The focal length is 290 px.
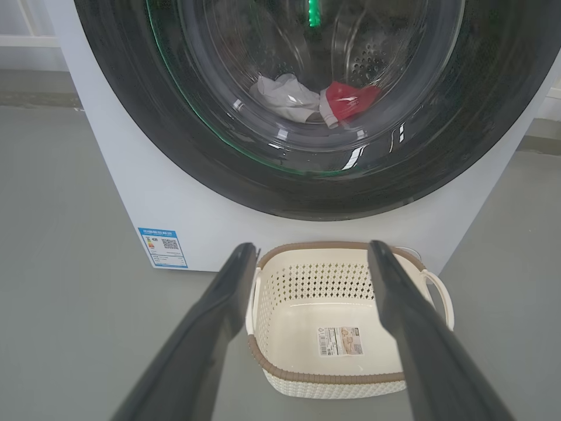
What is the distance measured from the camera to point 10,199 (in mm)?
779

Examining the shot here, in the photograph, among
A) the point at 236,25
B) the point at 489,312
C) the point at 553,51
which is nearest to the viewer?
the point at 553,51

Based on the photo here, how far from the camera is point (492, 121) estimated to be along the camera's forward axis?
13.03 inches

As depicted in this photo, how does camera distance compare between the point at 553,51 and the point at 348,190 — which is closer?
the point at 553,51

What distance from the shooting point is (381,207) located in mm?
432

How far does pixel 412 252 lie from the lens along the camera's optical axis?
522mm

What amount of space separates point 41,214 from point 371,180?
2.604 feet

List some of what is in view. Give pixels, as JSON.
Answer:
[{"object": "clothes", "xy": [346, 99]}]

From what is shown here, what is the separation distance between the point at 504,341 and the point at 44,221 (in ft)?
3.587

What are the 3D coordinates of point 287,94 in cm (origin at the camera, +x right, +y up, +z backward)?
(1.1, 17.7, -44.6)

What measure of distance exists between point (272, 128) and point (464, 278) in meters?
0.612

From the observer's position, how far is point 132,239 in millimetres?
704

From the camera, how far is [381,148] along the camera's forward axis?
0.415 metres

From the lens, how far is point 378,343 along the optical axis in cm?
53.2

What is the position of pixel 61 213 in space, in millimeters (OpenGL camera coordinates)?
(-540, -9, -754)

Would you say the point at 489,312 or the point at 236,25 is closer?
the point at 236,25

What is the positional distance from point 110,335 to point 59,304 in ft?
0.430

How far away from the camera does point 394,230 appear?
49.7cm
